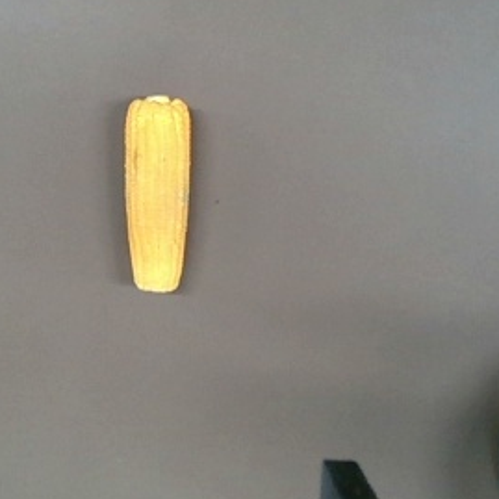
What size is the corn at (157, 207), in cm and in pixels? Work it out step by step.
True size ≈ 15.5 cm
Opposite edges: (157, 97), (157, 292)
Size in the image = 292 - 97 = 195 px
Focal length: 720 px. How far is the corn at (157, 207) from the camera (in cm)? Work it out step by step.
Depth = focal length * true size / size in the image = 720 * 15.5 / 195 = 57.2 cm
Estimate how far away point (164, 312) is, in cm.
61.5
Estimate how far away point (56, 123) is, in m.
0.59
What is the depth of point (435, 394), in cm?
62.5
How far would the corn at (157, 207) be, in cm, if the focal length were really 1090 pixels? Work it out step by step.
Depth = focal length * true size / size in the image = 1090 * 15.5 / 195 = 86.6 cm
